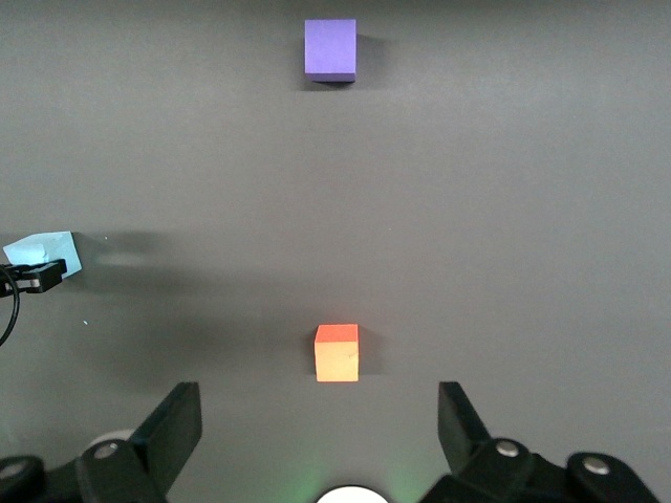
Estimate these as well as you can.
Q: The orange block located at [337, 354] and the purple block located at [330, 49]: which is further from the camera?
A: the orange block
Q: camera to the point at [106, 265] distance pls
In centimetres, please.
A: 62.5 centimetres
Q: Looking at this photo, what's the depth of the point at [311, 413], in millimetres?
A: 667 millimetres
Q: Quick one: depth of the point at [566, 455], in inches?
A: 26.0 inches
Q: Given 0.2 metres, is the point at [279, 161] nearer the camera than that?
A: nope
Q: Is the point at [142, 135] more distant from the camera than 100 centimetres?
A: nope
